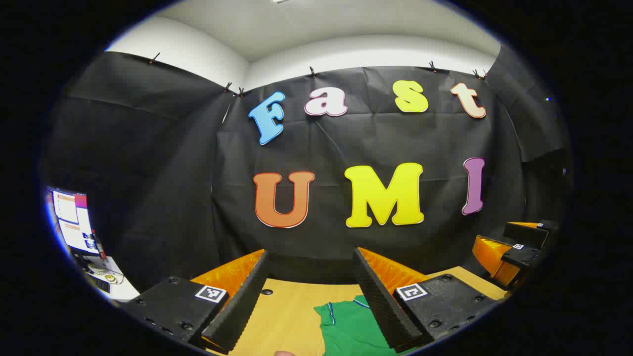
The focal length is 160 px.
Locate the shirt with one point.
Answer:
(345,327)

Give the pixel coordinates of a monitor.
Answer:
(74, 219)

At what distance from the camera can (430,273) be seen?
49.8cm

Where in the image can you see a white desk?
[122, 288]

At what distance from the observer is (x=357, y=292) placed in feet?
1.56
